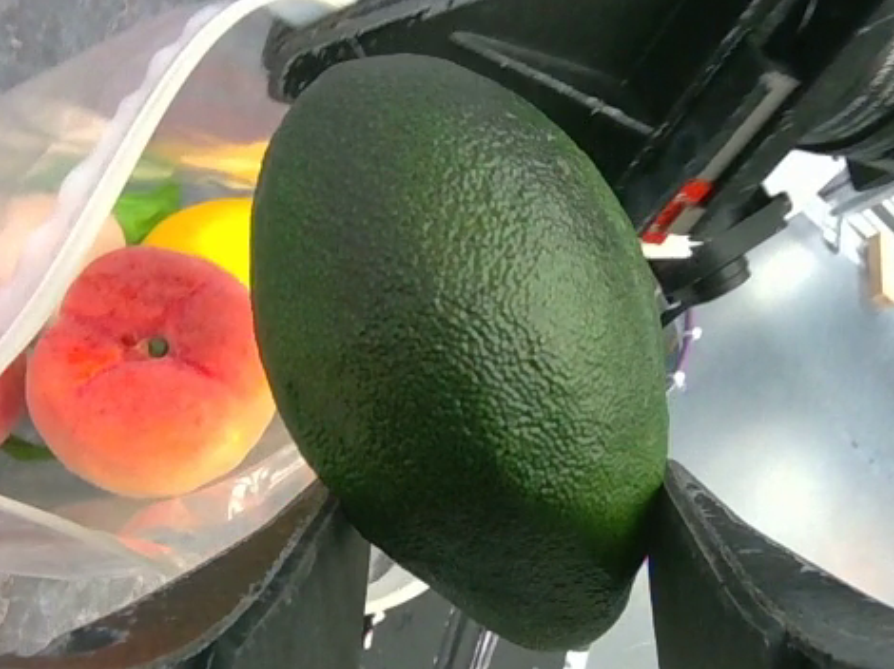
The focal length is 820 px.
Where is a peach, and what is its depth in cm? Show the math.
Position in the image: (145, 386)
Edge pixels: (91, 483), (221, 271)
Apparent size = sqrt((221 - 91)^2 + (483 - 271)^2) = 249 px
True size: about 8.0 cm
Depth = focal length * true size / apparent size = 820 * 8.0 / 249 = 26.3 cm
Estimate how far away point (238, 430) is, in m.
0.253
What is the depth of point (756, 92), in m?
0.164
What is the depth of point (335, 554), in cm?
10.9
